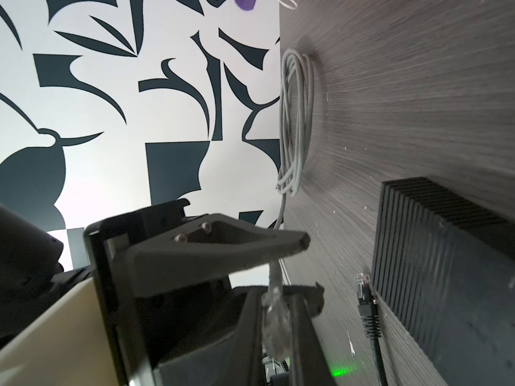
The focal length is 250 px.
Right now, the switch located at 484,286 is 7.3 cm from the gripper tips.
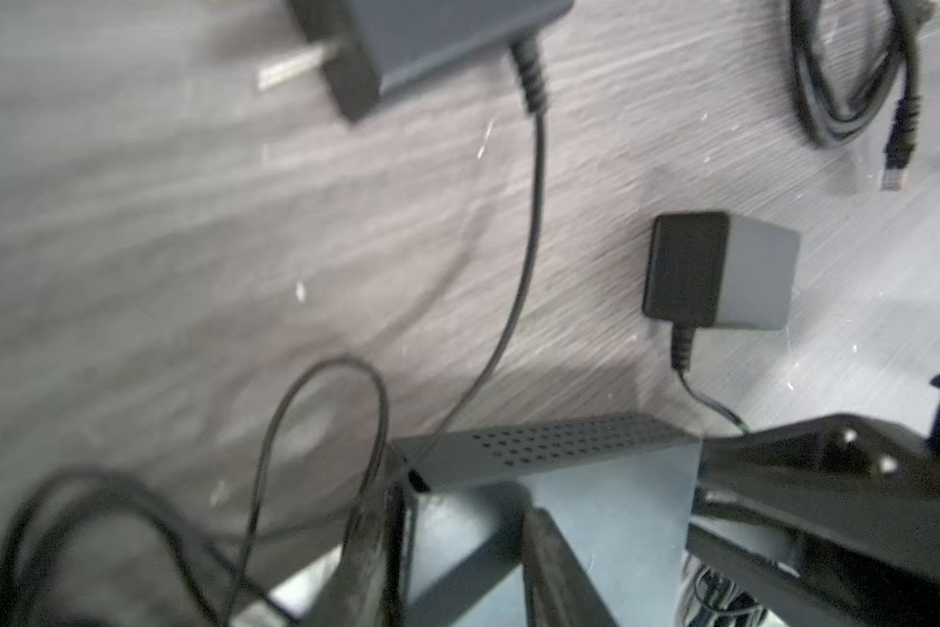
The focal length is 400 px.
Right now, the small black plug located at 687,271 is 10.9 cm from the gripper tips.
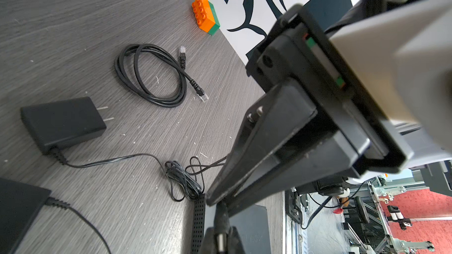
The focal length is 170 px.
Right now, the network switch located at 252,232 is 21.3 cm from the gripper tips.
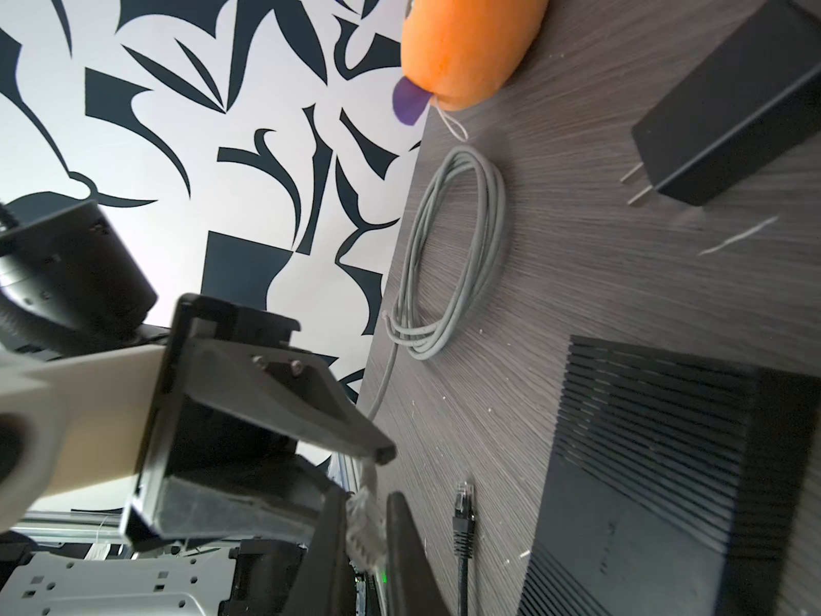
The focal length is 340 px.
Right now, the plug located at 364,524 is 1.3 cm from the gripper tips.
